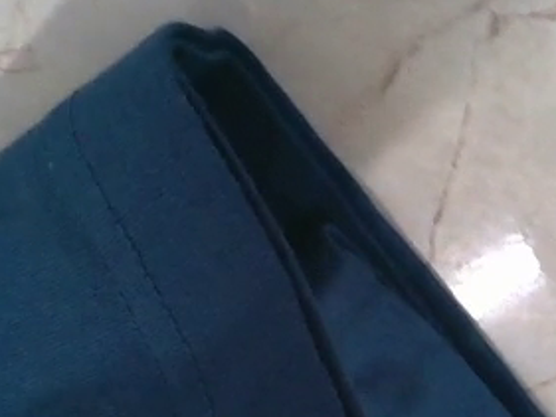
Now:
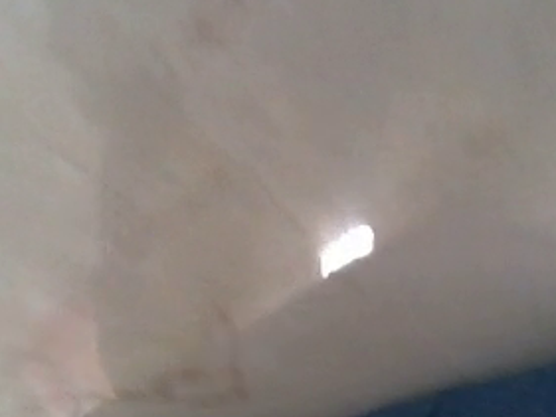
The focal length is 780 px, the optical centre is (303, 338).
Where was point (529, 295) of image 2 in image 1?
out of view
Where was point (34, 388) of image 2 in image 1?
out of view
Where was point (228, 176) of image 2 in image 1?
out of view
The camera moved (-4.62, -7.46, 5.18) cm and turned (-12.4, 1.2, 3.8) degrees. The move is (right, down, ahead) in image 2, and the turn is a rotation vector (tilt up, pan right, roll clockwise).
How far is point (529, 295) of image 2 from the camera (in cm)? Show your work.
Match in image 1: out of view, so can't triangulate
Depth ≈ 5.6 cm
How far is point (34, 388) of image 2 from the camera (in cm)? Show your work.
Match in image 1: out of view, so can't triangulate
Depth ≈ 6.5 cm
